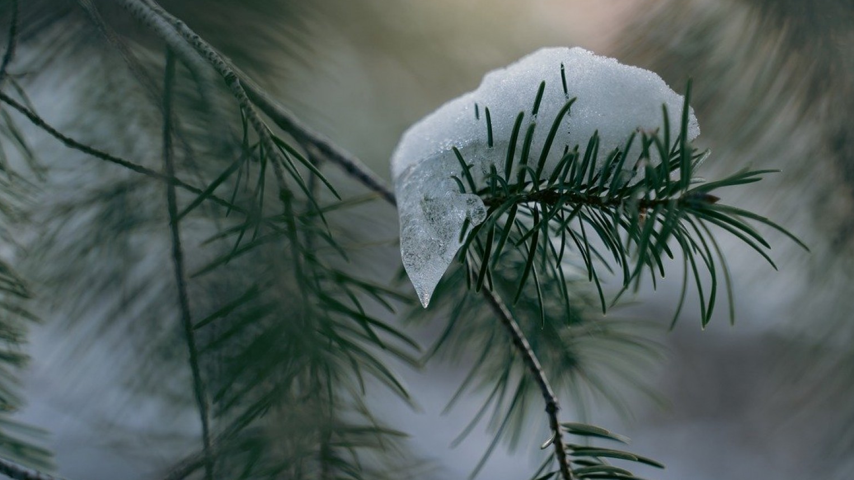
Q1. Is the evergreen sprig @ (607, 215) small enough across to fit a 30mm opening? Answer yes or no.
A1. no

Q2. Please estimate how far the evergreen sprig @ (607, 215) lies from the frozen snow cap @ (503, 101). Answer in millimetres.
A2. 40mm

Q3. What's the biggest dimension of the evergreen sprig @ (607, 215) (millimetres)?
A3. 75mm

